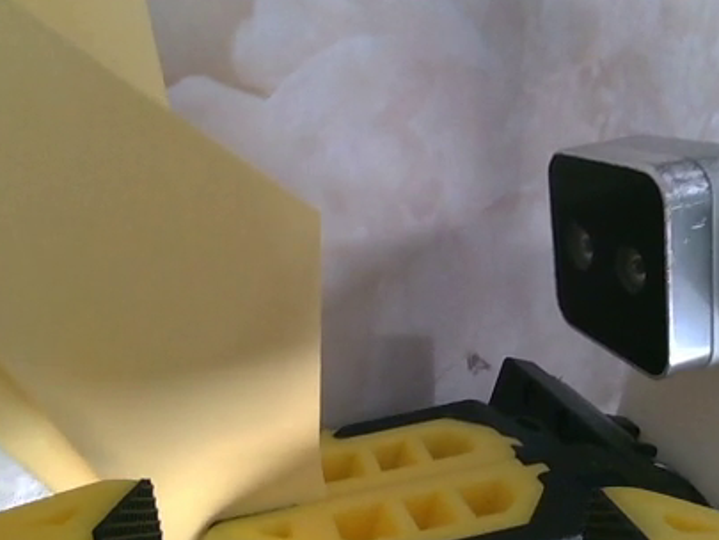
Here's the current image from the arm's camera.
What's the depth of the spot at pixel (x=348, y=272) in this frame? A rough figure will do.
0.16 m
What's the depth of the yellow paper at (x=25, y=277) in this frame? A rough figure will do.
0.10 m
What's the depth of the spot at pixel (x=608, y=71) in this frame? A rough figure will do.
0.24 m
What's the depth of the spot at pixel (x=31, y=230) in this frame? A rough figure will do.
0.10 m
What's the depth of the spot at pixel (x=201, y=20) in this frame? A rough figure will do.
0.13 m
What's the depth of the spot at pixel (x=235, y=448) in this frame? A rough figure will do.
0.12 m
